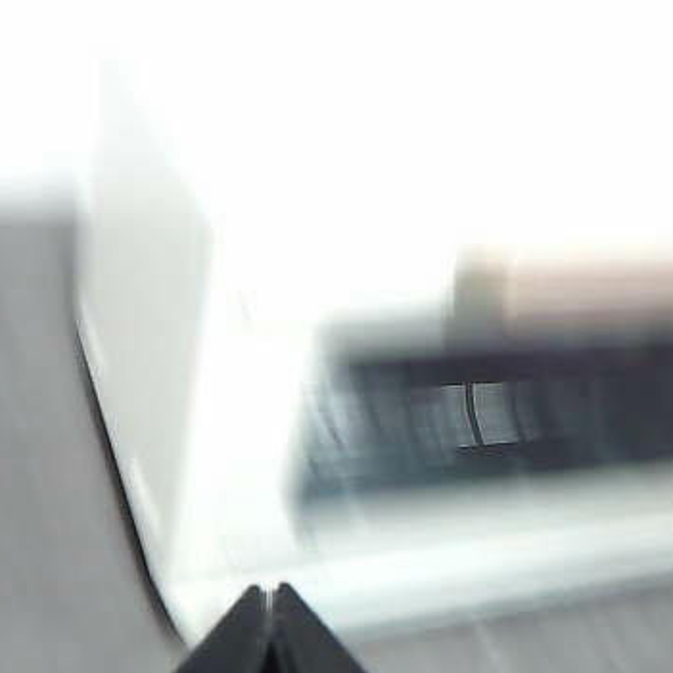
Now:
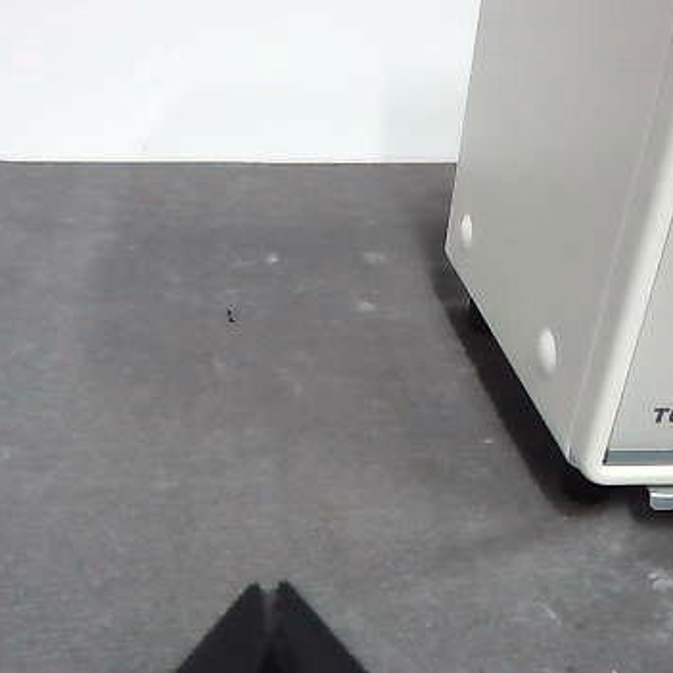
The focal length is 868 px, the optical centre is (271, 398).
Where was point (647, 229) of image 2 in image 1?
[189, 417]
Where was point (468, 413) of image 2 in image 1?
[87, 508]
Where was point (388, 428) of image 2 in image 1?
[5, 534]
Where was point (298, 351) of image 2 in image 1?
out of view
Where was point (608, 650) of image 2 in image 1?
out of view
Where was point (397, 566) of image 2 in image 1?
out of view
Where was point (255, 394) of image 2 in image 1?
out of view
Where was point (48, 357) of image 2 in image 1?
out of view
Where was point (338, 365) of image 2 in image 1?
out of view
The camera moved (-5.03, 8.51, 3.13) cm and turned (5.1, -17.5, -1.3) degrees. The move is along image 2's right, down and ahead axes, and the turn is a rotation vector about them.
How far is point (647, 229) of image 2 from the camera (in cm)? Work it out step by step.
Match in image 1: (189, 417)
Lens distortion: small
Without the rotation = (189, 417) rotated by (-5.1, 17.5, 1.3) degrees = (456, 497)
Shift in y = 497 - 229 = 268 px
Pixels from centre = 497 - 398 = 99 px
Depth = (focal length × move down - pixels from centre × move ahead) / shift = (868 × 8.51 - 99 × 3.13) / 268 = (7386.68 - 309.87) / 268 = 7076.81 / 268 = 26.4 cm
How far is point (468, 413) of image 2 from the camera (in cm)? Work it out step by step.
Match in image 1: (87, 508)
Lens distortion: small
Without the rotation = (87, 508) rotated by (-5.1, 17.5, 1.3) degrees = (351, 584)
Shift in y = 584 - 413 = 171 px
Pixels from centre = 584 - 398 = 186 px
Depth = (focal length × move down - pixels from centre × move ahead) / shift = (868 × 8.51 - 186 × 3.13) / 171 = (7386.68 - 582.18) / 171 = 6804.5 / 171 = 39.8 cm
